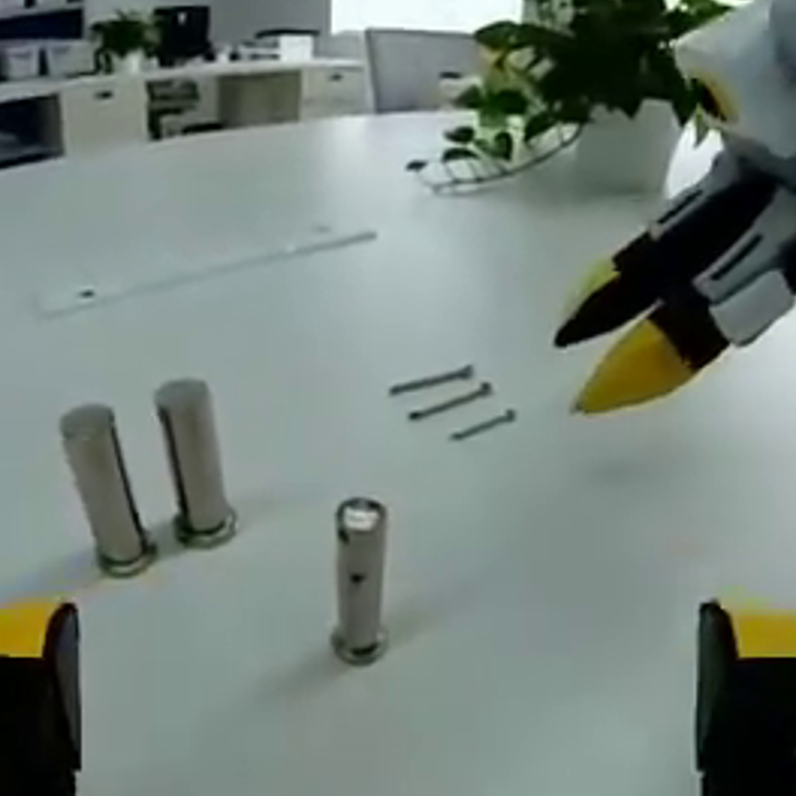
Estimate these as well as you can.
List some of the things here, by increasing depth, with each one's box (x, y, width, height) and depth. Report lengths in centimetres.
- silver metal cylinder: [332, 498, 57, 168]; 18.7 cm
- silver metal cylinder: [60, 404, 94, 172]; 19.2 cm
- silver metal cylinder: [154, 380, 81, 169]; 23.2 cm
- green potted plant: [90, 9, 67, 63]; 294.6 cm
- white storage bin: [3, 45, 39, 36]; 413.8 cm

